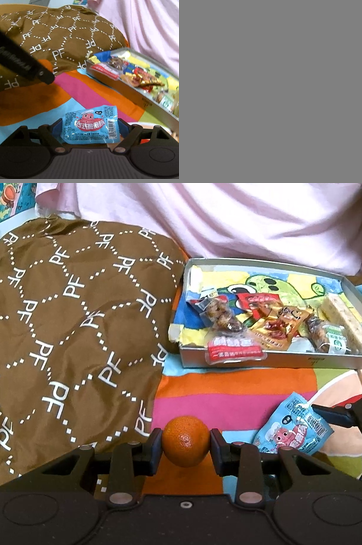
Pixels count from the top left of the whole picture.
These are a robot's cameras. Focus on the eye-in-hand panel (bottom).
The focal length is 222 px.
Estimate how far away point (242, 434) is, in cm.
21.8
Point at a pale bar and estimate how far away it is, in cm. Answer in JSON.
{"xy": [347, 322], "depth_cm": 25.7}
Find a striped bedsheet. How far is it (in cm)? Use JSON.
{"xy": [228, 384], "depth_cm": 24.9}
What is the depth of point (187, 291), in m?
0.334
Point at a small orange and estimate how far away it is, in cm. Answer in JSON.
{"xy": [185, 441], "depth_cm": 13.1}
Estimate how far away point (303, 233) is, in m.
0.381
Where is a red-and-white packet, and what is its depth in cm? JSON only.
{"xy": [233, 352], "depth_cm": 22.7}
